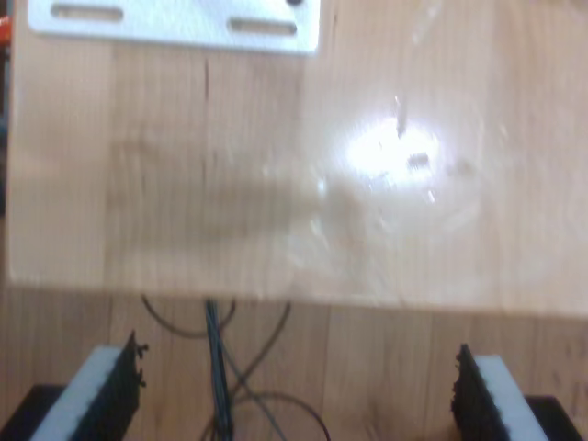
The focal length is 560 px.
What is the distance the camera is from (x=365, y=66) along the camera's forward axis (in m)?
0.274

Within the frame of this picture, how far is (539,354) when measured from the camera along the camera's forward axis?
873 mm

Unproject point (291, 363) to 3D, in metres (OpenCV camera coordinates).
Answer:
(-0.014, 0.222, 0.860)

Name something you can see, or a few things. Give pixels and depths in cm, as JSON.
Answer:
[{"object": "white slotted bracket", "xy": [175, 23], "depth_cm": 26.2}]

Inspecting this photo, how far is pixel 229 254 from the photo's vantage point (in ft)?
0.903

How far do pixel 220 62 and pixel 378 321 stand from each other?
657 millimetres

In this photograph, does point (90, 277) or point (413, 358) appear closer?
point (90, 277)

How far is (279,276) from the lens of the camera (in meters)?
0.278

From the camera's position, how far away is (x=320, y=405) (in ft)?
2.856

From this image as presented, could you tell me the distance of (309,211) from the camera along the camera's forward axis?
27.7 centimetres

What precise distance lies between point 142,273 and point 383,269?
0.119m

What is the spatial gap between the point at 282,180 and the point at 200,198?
41mm

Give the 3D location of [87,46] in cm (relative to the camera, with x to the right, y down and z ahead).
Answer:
(-10.0, -8.1, 26.4)

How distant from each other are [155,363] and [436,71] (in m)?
0.696

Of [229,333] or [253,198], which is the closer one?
[253,198]

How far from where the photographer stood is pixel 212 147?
0.272 metres

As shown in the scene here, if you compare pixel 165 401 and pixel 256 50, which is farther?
pixel 165 401

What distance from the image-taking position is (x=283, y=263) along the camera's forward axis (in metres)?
0.278
